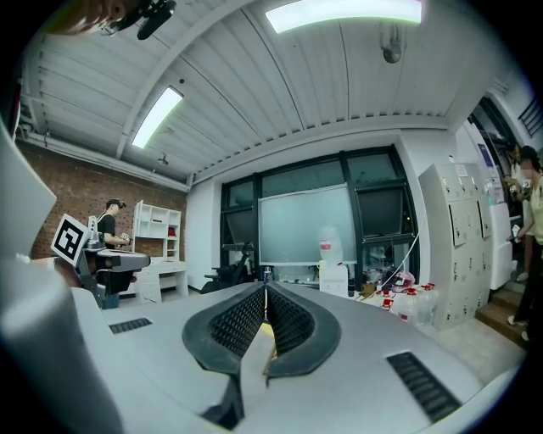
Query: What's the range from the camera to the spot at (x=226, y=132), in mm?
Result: 1781
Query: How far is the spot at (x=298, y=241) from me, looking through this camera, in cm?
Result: 208.6
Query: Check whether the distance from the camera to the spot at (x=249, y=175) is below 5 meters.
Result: yes
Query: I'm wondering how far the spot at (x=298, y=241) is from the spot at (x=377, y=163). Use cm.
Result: 194.5
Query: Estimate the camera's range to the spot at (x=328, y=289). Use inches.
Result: 48.0
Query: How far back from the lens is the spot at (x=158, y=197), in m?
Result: 2.436
